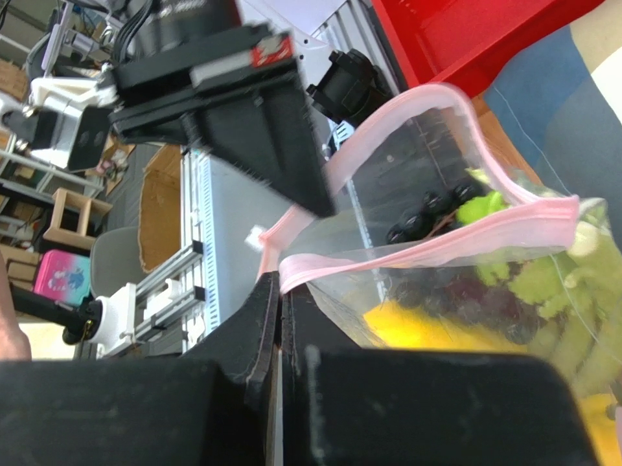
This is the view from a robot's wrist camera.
The estimated depth of point (79, 237) from the camera is 130.7in.
Measured from the camera, point (336, 66) is 21.0in away.
In this photo, of point (108, 219) and point (73, 342), the one closer to the camera is point (73, 342).
The front-to-back separation from point (308, 279) back to point (296, 90) is 3.3in.
The camera's distance to point (184, 123) comes out to 8.4in.
Point (308, 279) and point (336, 66) sit about 18.3in from each other.
